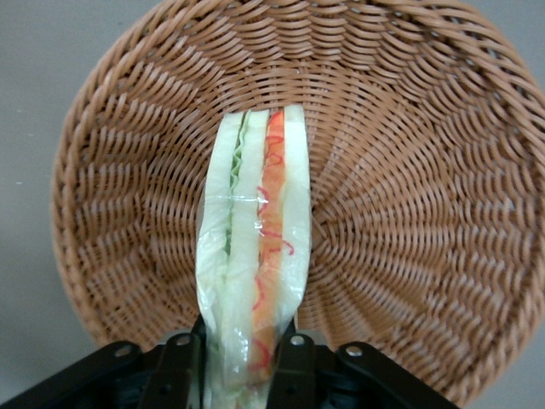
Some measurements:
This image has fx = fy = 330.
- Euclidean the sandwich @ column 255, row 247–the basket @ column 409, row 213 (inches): 5.0
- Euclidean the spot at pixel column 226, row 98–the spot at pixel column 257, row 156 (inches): 3.0
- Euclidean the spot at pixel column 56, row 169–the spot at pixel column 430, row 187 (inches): 9.0
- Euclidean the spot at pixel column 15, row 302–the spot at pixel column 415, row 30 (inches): 13.6
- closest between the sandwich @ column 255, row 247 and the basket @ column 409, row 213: sandwich
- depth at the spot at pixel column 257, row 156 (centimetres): 15.6
